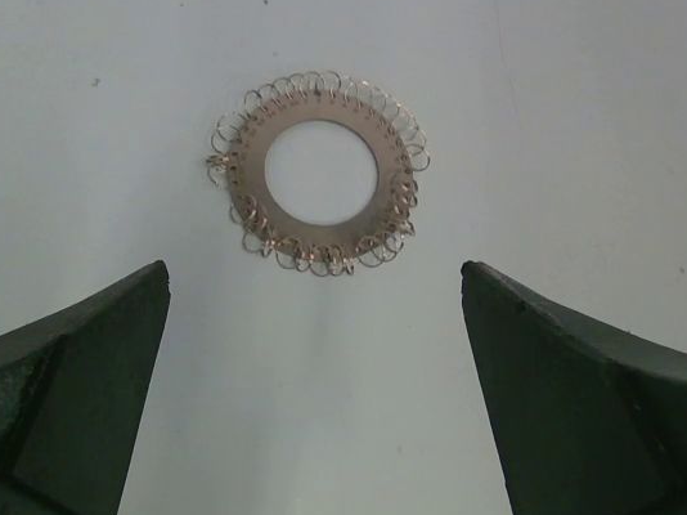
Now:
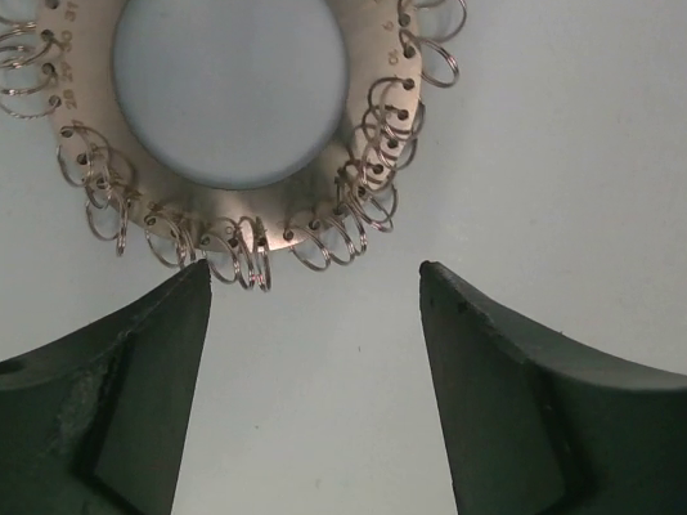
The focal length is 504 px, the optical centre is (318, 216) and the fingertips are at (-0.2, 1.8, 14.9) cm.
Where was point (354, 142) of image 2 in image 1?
[385, 199]
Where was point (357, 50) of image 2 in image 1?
[379, 158]
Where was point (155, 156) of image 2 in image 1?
[283, 210]
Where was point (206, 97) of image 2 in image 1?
[310, 182]
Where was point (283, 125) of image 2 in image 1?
[348, 194]
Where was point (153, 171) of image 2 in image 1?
[282, 217]
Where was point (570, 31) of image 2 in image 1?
[475, 144]
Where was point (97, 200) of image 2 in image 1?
[249, 231]
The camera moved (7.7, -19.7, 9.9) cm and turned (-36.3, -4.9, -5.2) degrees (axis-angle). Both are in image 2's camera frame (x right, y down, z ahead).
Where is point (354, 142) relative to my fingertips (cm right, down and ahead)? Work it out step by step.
In image 1: (385, 199)
Lens distortion: small
Corrected for the turn = (385, 199) rotated by (36.3, 4.9, 5.2) degrees = (475, -173)
Parallax in y = -173 - 142 = -315 px
Pixels from centre = -173 - 216 = -389 px
Depth = (focal length * move down - pixels from centre * move ahead) / parallax = (504 * (-19.7) - (-389) * 9.9) / (-315) = (-9928.8 - (-3851.1)) / (-315) = -6077.7 / (-315) = 19.3 cm
Right of the camera = (x - centre x) * depth / focal length = (354 - 318) * 19.3 / 504 = 1.4 cm
Down from the camera = (y - centre y) * depth / focal length = (142 - 216) * 19.3 / 504 = -2.8 cm
From the fingertips = (right, down, depth) - fingertips = (1.4, -2.8, 19.3) - (-0.2, 1.8, 14.9) = (1.6, -4.6, 4.4) cm
Between the fingers? no
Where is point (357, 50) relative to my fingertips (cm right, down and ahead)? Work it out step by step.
In image 1: (379, 158)
Lens distortion: small
Corrected for the turn = (379, 158) rotated by (36.3, 4.9, 5.2) degrees = (480, -245)
Parallax in y = -245 - 50 = -295 px
Pixels from centre = -245 - 216 = -461 px
Depth = (focal length * move down - pixels from centre * move ahead) / parallax = (504 * (-19.7) - (-461) * 9.9) / (-295) = (-9928.8 - (-4563.9)) / (-295) = -5364.9 / (-295) = 18.2 cm
Right of the camera = (x - centre x) * depth / focal length = (357 - 318) * 18.2 / 504 = 1.4 cm
Down from the camera = (y - centre y) * depth / focal length = (50 - 216) * 18.2 / 504 = -6.0 cm
From the fingertips = (right, down, depth) - fingertips = (1.4, -6.0, 18.2) - (-0.2, 1.8, 14.9) = (1.6, -7.8, 3.3) cm
Between the fingers? no
